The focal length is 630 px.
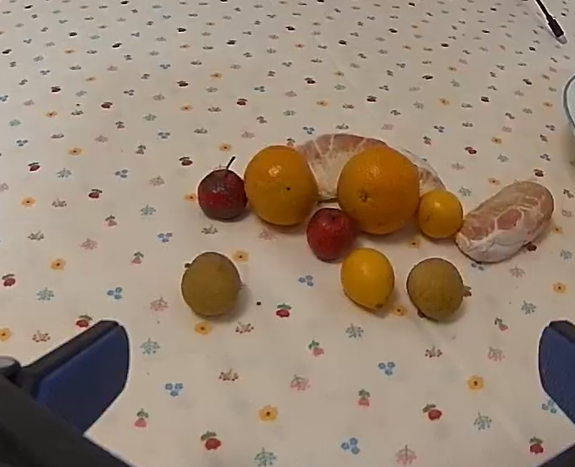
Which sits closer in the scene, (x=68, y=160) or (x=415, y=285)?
(x=415, y=285)

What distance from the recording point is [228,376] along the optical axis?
25.2cm

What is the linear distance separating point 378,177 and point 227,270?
3.44 inches

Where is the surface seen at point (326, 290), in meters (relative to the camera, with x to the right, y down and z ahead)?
(0.018, 0.026, 0.291)

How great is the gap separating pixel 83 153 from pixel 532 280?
0.259 m

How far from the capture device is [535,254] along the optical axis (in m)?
0.317

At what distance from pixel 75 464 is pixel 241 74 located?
385 mm

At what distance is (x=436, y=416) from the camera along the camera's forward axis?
9.60 inches

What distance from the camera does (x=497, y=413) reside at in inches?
9.63

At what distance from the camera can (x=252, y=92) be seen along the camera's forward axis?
1.355ft

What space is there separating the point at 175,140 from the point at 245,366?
6.45 inches

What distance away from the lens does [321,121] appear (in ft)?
1.291

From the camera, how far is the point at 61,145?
354mm

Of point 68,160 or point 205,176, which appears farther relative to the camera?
point 68,160

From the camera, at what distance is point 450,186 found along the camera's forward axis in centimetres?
35.3

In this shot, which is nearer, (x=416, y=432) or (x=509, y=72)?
(x=416, y=432)

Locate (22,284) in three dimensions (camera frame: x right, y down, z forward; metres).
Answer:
(-0.125, 0.026, 0.275)
